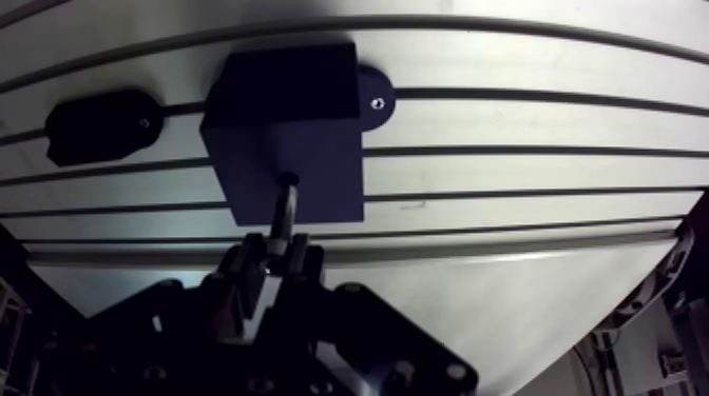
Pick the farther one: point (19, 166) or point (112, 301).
point (112, 301)
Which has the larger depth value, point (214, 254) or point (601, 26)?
point (214, 254)
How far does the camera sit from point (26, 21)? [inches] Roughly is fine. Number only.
7
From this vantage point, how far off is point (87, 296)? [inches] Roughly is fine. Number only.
17
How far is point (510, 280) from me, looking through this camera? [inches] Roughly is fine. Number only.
16
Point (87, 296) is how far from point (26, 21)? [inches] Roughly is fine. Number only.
15
